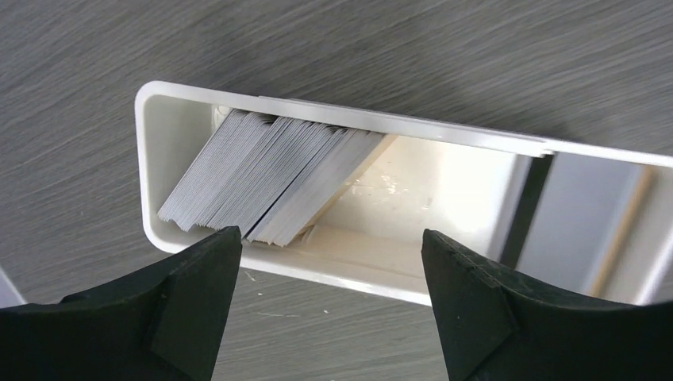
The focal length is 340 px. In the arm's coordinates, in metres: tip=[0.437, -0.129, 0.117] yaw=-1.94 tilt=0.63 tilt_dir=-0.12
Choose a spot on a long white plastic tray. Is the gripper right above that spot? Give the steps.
Long white plastic tray: pixel (440, 184)
Where the gripper would land: (353, 184)
Gap right in the image ≈ 0.058 m
Gap up in the image ≈ 0.003 m
Image right, in the arm's axes = (cos(yaw), sin(yaw)) = (cos(-1.94), sin(-1.94)) = (-0.361, -0.933)
Image up, in the arm's axes = (-sin(yaw), cos(yaw)) = (0.933, -0.361)
Move = gap right * image right + gap up * image up = 0.058 * (-0.361, -0.933) + 0.003 * (0.933, -0.361) = (-0.018, -0.055) m
New position = tip + move = (0.437, -0.129) + (-0.018, -0.055) = (0.419, -0.184) m
Length of the move = sqrt((-0.018)^2 + (-0.055)^2) = 0.058 m
Lined up (within 0.02 m)? 0.058 >= 0.02, so no
